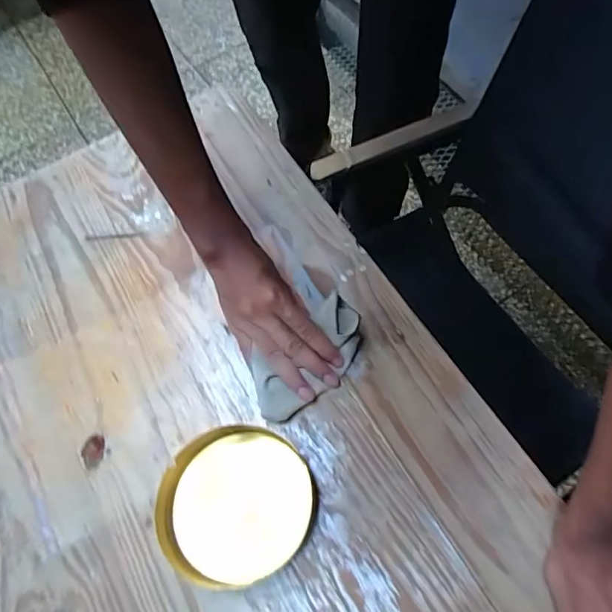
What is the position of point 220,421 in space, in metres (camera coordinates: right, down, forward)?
(-0.086, 0.119, 0.480)

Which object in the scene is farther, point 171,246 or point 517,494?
point 171,246

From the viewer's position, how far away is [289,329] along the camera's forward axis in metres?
0.46

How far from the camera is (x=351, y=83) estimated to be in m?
1.44

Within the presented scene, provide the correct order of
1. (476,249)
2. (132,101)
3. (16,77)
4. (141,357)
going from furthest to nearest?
(16,77) → (476,249) → (141,357) → (132,101)

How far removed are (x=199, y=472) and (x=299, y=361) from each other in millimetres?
145

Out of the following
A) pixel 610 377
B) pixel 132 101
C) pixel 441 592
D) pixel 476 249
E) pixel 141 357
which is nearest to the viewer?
pixel 610 377

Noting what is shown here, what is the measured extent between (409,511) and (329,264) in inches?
11.14

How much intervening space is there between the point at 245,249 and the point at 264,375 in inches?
5.18

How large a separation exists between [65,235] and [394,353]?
434 millimetres

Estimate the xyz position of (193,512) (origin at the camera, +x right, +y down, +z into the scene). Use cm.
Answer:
(-10.5, 19.6, 43.8)

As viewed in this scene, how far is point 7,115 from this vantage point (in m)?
1.57

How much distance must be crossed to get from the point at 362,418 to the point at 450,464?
0.10 m

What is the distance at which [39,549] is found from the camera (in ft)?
1.47

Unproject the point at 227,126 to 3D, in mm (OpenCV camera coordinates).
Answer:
(-103, -243, 677)

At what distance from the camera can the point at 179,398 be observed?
49.7 centimetres

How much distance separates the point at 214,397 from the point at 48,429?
17.0cm

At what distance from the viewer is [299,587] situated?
1.297 feet

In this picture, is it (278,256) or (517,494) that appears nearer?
(517,494)

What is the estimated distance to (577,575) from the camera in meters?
0.33

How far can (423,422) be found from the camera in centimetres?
44.4

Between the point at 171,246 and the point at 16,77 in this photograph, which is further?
the point at 16,77

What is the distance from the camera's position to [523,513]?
389mm
